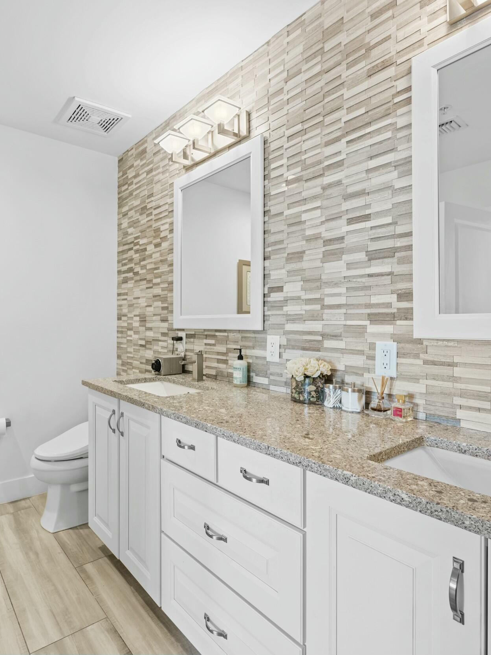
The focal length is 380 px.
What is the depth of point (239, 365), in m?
1.795
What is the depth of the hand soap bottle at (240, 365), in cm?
182.7
